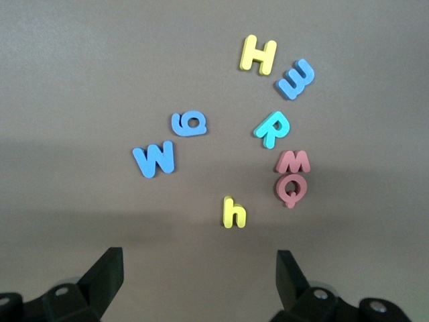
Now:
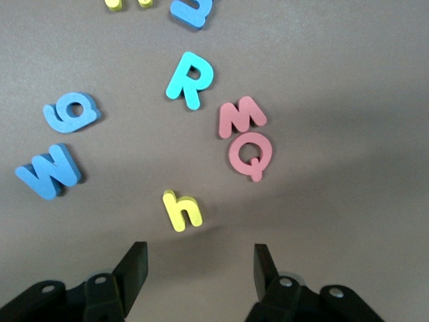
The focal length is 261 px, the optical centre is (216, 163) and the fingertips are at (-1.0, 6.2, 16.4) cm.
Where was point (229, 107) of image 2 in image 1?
[290, 154]
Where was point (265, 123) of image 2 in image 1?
[308, 171]
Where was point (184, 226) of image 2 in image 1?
[231, 225]
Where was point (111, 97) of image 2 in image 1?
[218, 122]
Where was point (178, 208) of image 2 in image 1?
[232, 211]
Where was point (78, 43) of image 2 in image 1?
[212, 81]
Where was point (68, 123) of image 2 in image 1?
[185, 130]
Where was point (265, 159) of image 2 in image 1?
[300, 195]
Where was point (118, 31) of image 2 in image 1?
[239, 82]
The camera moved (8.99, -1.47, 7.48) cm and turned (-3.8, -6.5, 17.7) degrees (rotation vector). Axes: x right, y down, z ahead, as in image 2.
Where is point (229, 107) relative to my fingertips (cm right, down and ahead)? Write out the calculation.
Match in image 1: (290, 154)
Lens distortion: small
With the camera's turn undone = (290, 154) rotated by (3.8, 6.5, -17.7) degrees = (314, 108)
Parallax in x = 314 - 229 = 85 px
Pixels from centre = 314 - 216 = 98 px
Depth = (focal length * move right - pixels from centre * move ahead) / parallax = (261 * 8.99 - 98 * 7.48) / 85 = (2346.39 - 733.04) / 85 = 1613.35 / 85 = 19.0 cm
Right of the camera = (x - centre x) * depth / focal length = (229 - 216) * 19.0 / 261 = 0.9 cm
Down from the camera = (y - centre y) * depth / focal length = (107 - 163) * 19.0 / 261 = -4.1 cm
From the fingertips = (right, down, depth) - fingertips = (0.9, -4.1, 19.0) - (-1.0, 6.2, 16.4) = (1.9, -10.3, 2.6) cm
Between the fingers? no
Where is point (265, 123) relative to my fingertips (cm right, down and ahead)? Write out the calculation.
Match in image 1: (308, 171)
Lens distortion: small
With the camera's turn undone = (308, 171) rotated by (3.8, 6.5, -17.7) degrees = (338, 119)
Parallax in x = 338 - 265 = 73 px
Pixels from centre = 338 - 216 = 122 px
Depth = (focal length * move right - pixels from centre * move ahead) / parallax = (261 * 8.99 - 122 * 7.48) / 73 = (2346.39 - 912.56) / 73 = 1433.83 / 73 = 19.6 cm
Right of the camera = (x - centre x) * depth / focal length = (265 - 216) * 19.6 / 261 = 3.7 cm
Down from the camera = (y - centre y) * depth / focal length = (123 - 163) * 19.6 / 261 = -3.0 cm
From the fingertips = (right, down, depth) - fingertips = (3.7, -3.0, 19.6) - (-1.0, 6.2, 16.4) = (4.7, -9.2, 3.2) cm
Between the fingers? no
